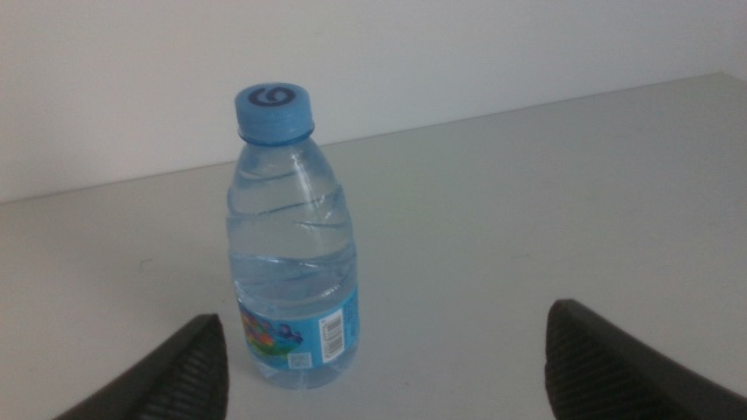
Q1. Where's the bottle located at (292, 244) relative to the claw, left or right?
A1. Left.

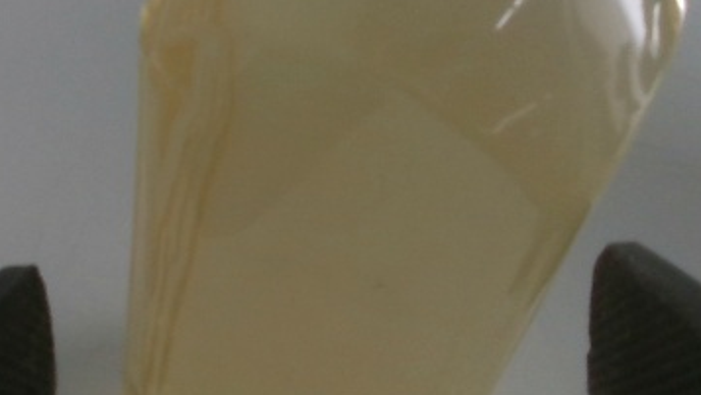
Q2. Where's the tea bottle located at (393, 136) relative to the claw, left or right?
A2. Right.

